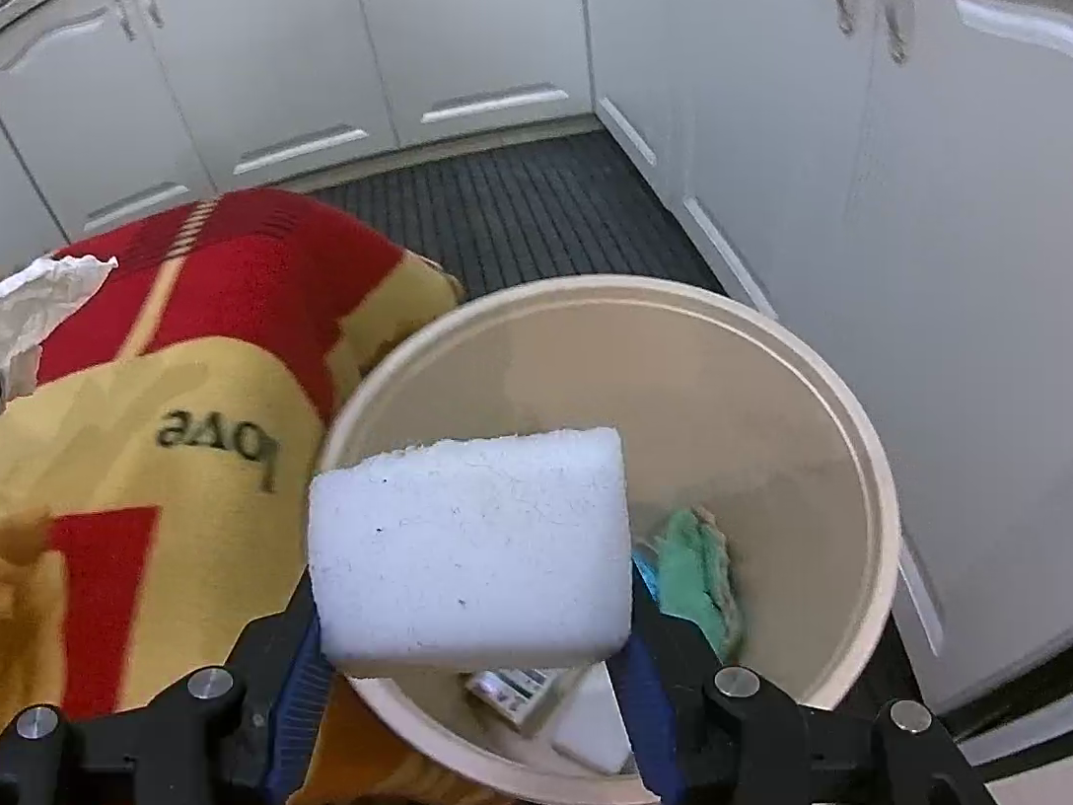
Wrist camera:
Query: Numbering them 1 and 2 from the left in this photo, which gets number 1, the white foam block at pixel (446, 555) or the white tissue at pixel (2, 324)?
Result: the white tissue
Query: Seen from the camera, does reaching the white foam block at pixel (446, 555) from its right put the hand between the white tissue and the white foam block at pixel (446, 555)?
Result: no
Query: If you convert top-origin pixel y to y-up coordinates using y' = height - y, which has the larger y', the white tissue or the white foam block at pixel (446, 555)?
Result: the white tissue
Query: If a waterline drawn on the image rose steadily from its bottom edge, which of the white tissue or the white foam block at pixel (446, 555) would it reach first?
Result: the white foam block
